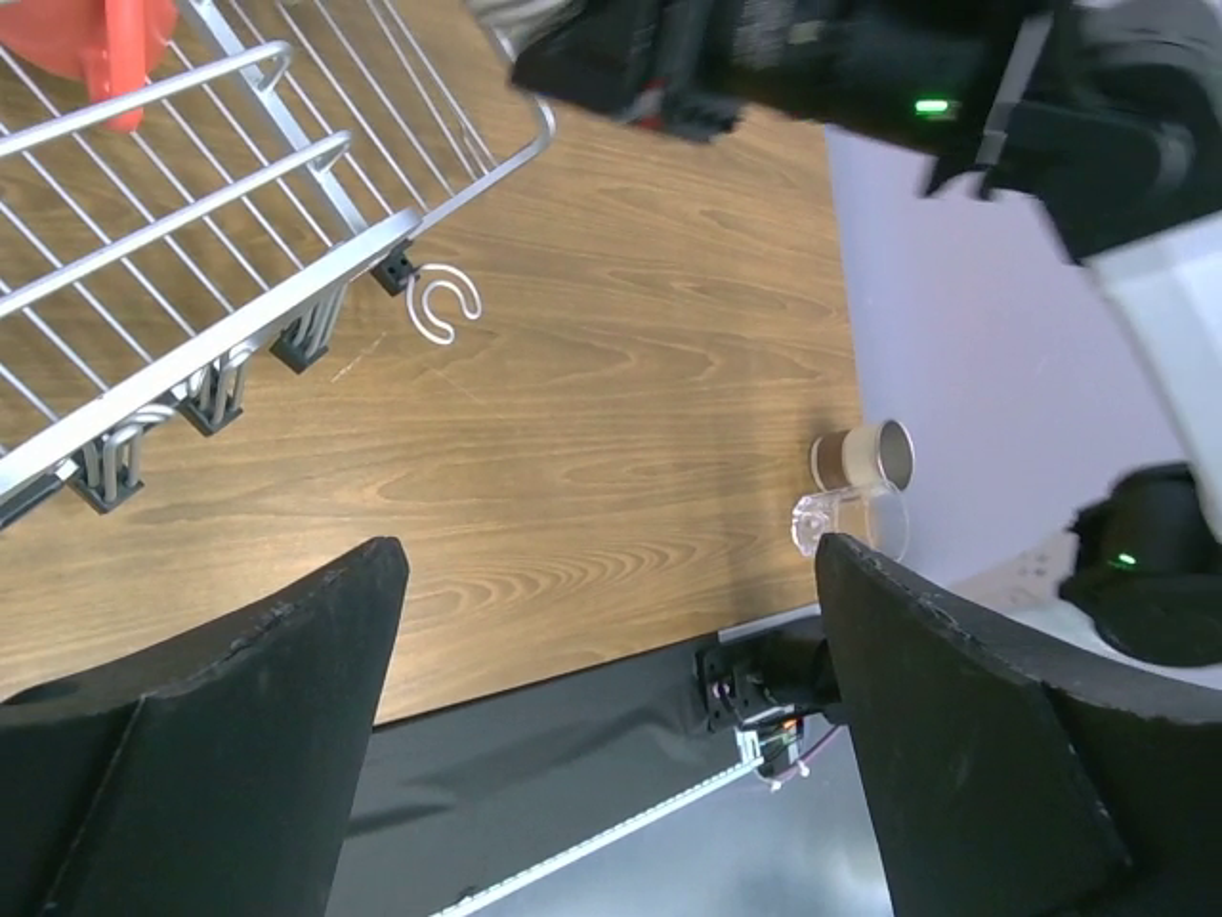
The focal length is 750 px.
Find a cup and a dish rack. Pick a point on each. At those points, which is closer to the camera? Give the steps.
Cup: pixel (863, 457), depth ≈ 77.1 cm
Dish rack: pixel (319, 142), depth ≈ 23.9 cm
Compare the depths: 23.9 < 77.1
Closer to the camera: dish rack
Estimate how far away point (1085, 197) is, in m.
0.27
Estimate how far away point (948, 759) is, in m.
0.09
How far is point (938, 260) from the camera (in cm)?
89.2
